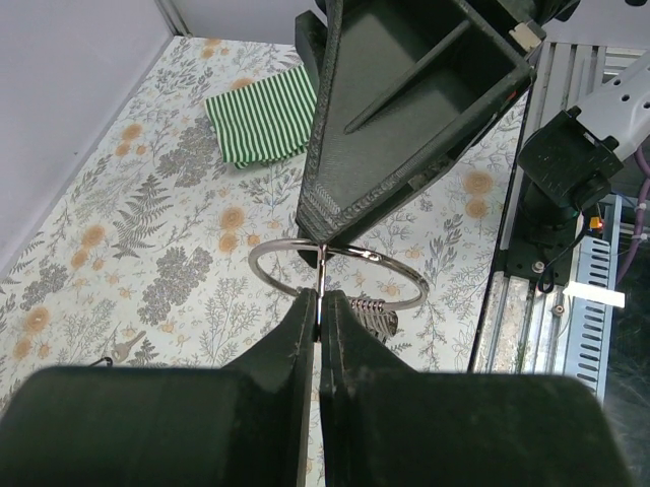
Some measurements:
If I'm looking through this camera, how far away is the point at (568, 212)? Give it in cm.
45.2
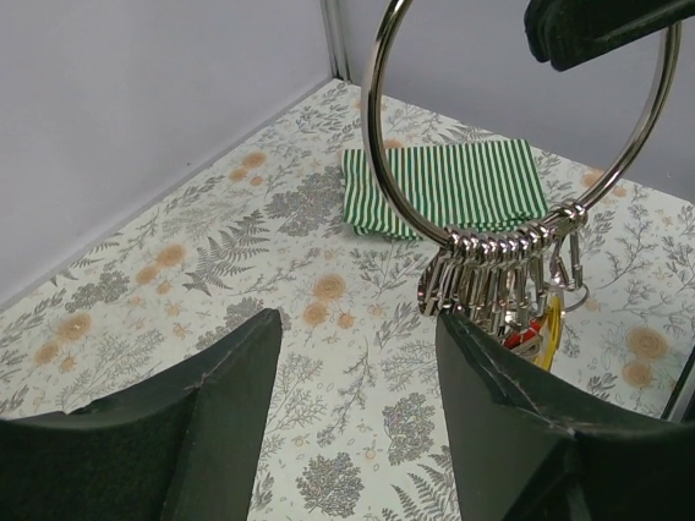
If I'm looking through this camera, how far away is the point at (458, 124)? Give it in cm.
77.6
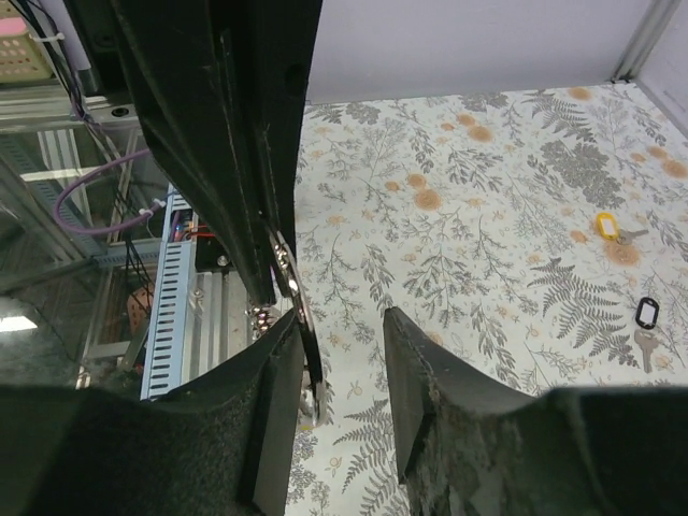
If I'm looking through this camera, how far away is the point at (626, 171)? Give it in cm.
64.5
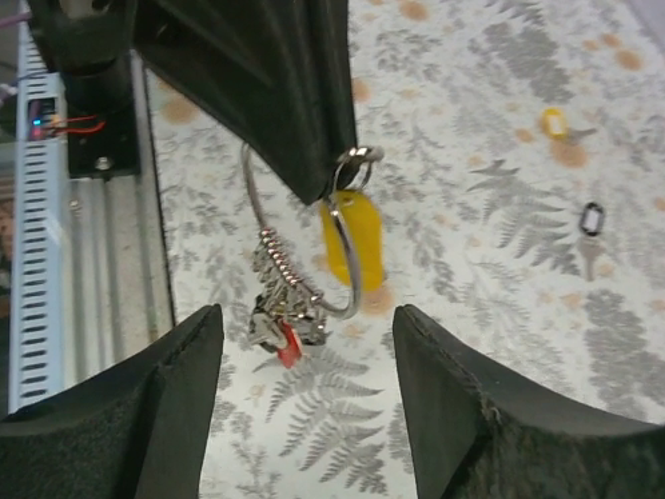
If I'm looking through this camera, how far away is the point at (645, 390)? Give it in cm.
49.7
